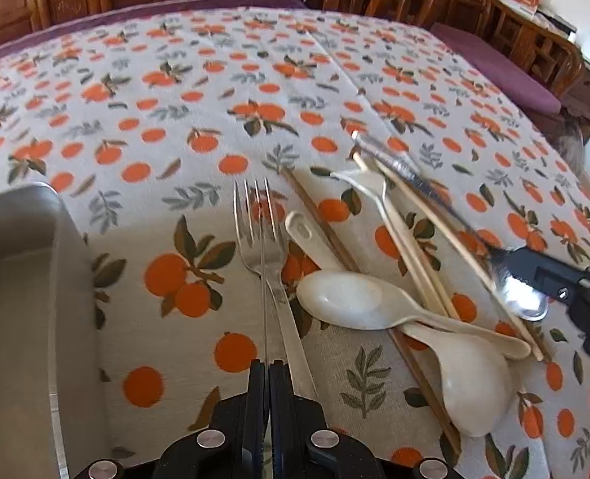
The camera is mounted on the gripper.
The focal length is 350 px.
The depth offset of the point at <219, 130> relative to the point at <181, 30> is -14.6 cm.
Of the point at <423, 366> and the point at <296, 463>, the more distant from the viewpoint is the point at <423, 366>.
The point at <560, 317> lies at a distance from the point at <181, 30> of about 54.9 cm.
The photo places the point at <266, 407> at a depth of 9.3 cm.
